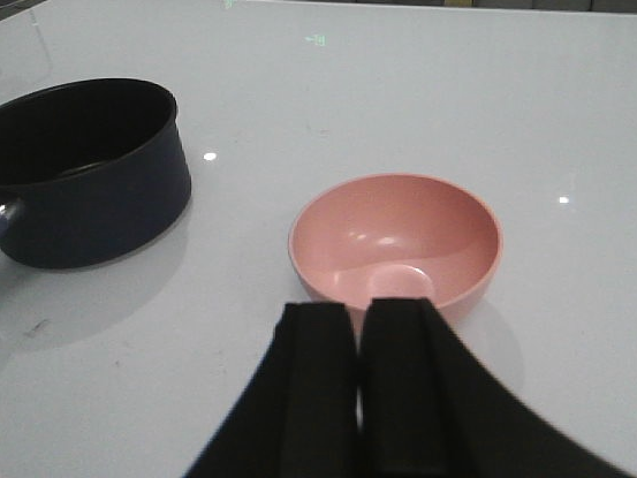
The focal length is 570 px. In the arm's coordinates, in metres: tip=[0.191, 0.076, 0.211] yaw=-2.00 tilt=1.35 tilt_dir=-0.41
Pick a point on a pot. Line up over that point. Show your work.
Pot: pixel (85, 179)
Where the gripper would land: (359, 343)
Gap right in the picture ≈ -0.191 m
Gap up in the picture ≈ 0.246 m
Picture right, in the arm's axes = (cos(yaw), sin(yaw)) = (cos(-2.00), sin(-2.00)) = (-0.416, -0.909)
Picture up, in the arm's axes = (-sin(yaw), cos(yaw)) = (0.909, -0.416)
Move = gap right × picture right + gap up × picture up = -0.191 × (-0.416, -0.909) + 0.246 × (0.909, -0.416) = (0.303, 0.071) m
Target = tip + move = (0.191, 0.076) + (0.303, 0.071) = (0.494, 0.147) m
Length of the move = √(0.303² + 0.071²) = 0.311 m
Lined up already (within 0.02 m)? 0.311 ≥ 0.02, so no
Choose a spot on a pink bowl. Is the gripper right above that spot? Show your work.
Pink bowl: pixel (379, 235)
Where the gripper would land: (359, 343)
Gap right in the picture ≈ 0.003 m
Gap up in the picture ≈ 0.246 m
Picture right, in the arm's axes = (cos(yaw), sin(yaw)) = (cos(-2.00), sin(-2.00)) = (-0.416, -0.909)
Picture up, in the arm's axes = (-sin(yaw), cos(yaw)) = (0.909, -0.416)
Move = gap right × picture right + gap up × picture up = 0.003 × (-0.416, -0.909) + 0.246 × (0.909, -0.416) = (0.222, -0.105) m
Target = tip + move = (0.191, 0.076) + (0.222, -0.105) = (0.413, -0.029) m
Length of the move = √(0.222² + (-0.105)²) = 0.246 m
Lined up (within 0.02 m)? 0.246 ≥ 0.02, so no
